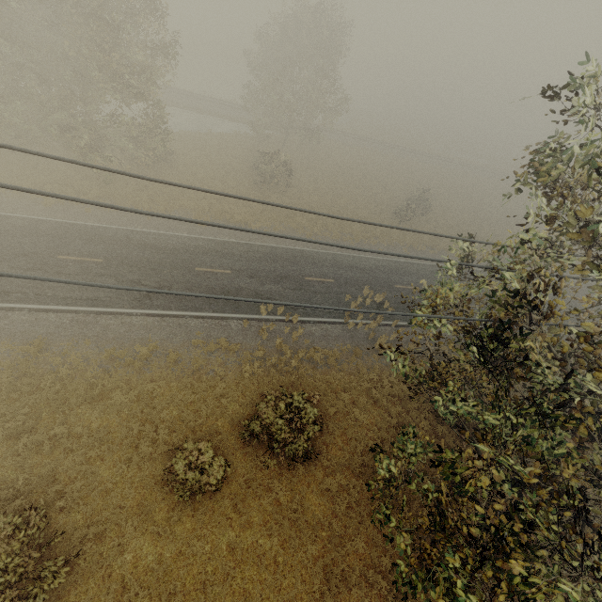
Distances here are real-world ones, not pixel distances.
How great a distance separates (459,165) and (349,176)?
91.7 ft

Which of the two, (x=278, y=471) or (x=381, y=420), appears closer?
(x=278, y=471)

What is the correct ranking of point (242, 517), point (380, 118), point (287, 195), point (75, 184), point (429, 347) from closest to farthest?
point (429, 347) → point (242, 517) → point (75, 184) → point (287, 195) → point (380, 118)

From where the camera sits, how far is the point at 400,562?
7.00 m

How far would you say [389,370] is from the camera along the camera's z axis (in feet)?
59.7

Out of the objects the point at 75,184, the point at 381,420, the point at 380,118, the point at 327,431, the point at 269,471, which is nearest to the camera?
the point at 269,471

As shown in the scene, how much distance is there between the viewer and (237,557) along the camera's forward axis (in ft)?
35.3

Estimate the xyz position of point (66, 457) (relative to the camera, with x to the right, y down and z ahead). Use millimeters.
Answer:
(-8936, 5963, 11461)

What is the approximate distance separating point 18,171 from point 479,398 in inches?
1222

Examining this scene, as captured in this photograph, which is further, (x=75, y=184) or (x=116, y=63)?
(x=75, y=184)

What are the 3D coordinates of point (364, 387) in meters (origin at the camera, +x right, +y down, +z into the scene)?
(3.55, 4.82, 16.84)

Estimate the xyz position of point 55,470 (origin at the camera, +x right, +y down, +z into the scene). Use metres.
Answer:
(-8.69, 6.00, 10.63)

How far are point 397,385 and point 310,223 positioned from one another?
1627 centimetres

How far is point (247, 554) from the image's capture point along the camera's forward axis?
1079cm

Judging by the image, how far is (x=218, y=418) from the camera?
13547 millimetres

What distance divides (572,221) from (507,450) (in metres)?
4.00

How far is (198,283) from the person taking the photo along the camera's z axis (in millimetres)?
18516

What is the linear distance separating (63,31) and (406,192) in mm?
33994

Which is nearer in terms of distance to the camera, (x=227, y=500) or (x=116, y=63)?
(x=227, y=500)

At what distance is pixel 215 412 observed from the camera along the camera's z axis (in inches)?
547

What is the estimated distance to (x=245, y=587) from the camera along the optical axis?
10.1 meters

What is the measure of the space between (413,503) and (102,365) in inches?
605

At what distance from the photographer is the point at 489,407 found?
8.17 meters
